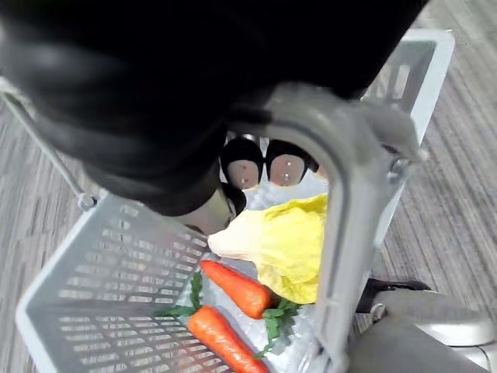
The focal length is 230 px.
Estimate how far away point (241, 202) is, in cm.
11.8
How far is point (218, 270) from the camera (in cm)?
38.3
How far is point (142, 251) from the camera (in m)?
0.315
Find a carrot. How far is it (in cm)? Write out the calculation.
Pixel: (251, 295)
Endpoints: (200, 263), (267, 308)
Span in pixels = √((267 − 200)² + (308 − 263)²) = 81 px
Actual span ≈ 13.0 cm
Distance = focal length × actual span ÷ span in pixels = 230 × 13.0 ÷ 81 = 36.9 cm
